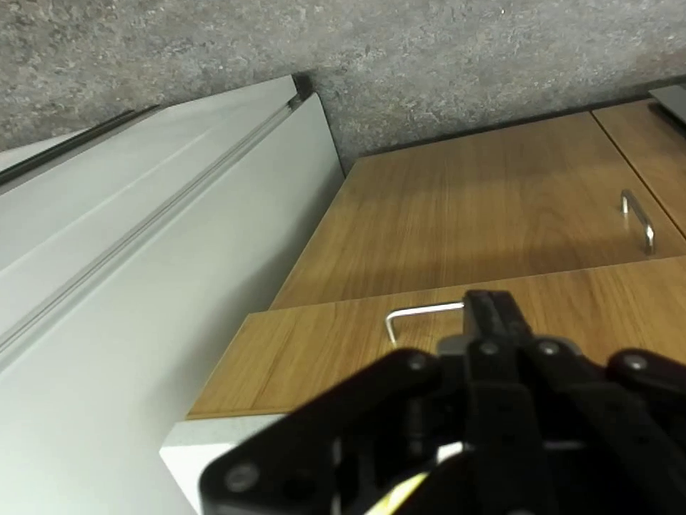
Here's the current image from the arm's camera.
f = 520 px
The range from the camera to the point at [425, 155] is 95.2 cm.
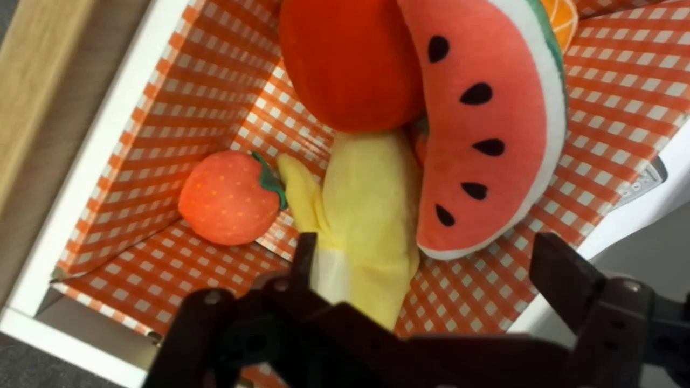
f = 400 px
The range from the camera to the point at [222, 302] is 10.7 cm.
